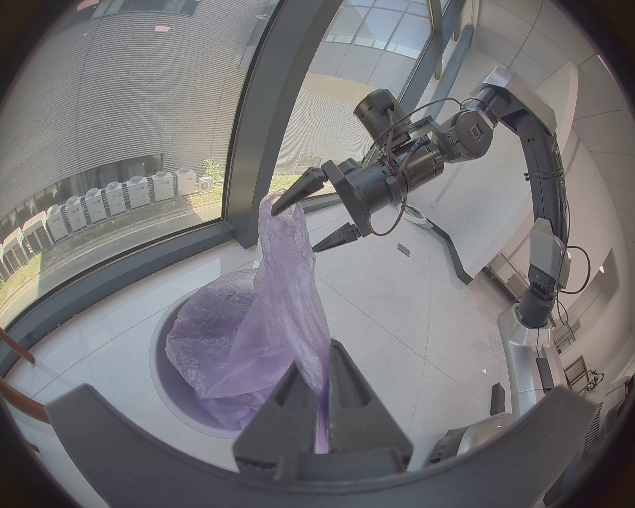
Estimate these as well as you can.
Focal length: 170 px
A string stretched from point x=254, y=208 to point x=443, y=354 would measure 39.7 in.
Looking through the camera, point x=366, y=366 is about 18.9 in away.
Looking through the camera, point x=399, y=374 is about 19.3 in away.
In the real scene, point x=454, y=267 and point x=366, y=366 are separated by 69.4 in, point to point.
With point x=254, y=208 set to zero depth, point x=416, y=208 sits at 72.3 in.
Measured from the camera, point x=443, y=354 is 24.4 in away.
The distance between the lens and point x=454, y=267 is 62.8 in.
